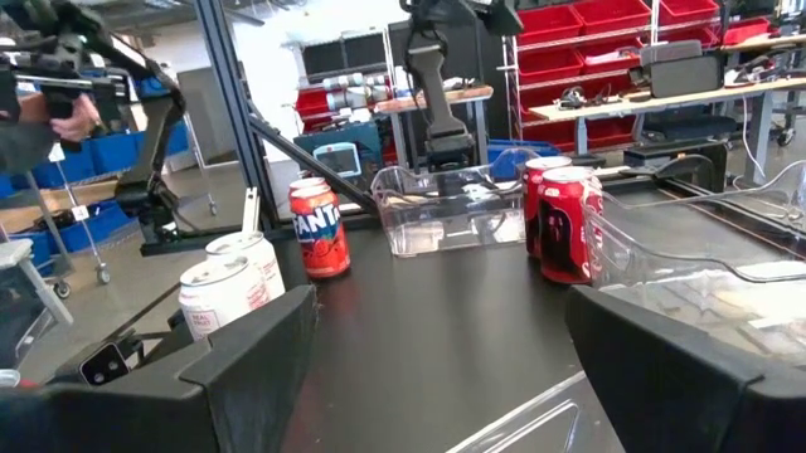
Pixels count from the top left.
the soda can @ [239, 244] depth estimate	39.2 cm
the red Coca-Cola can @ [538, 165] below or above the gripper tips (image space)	above
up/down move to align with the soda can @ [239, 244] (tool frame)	down: 9.6 cm
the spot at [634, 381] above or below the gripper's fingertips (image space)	below
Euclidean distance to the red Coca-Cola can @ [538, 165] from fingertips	43.3 cm
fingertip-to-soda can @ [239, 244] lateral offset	left: 17.0 cm
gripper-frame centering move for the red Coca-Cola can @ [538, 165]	right: 15.2 cm, then down: 4.7 cm
